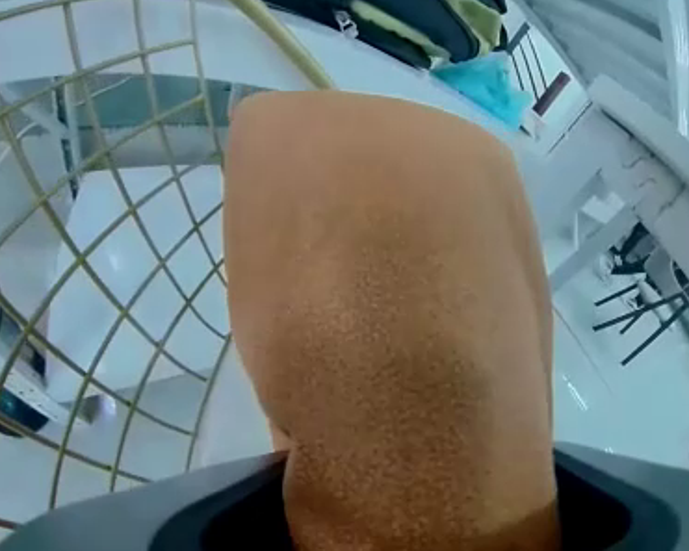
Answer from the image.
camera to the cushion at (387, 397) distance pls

2.1 in

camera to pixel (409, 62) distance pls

12.8 in

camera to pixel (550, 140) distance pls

49.1 in

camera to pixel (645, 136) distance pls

5.5 in

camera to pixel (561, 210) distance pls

9.3 in

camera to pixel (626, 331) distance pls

60.4 in

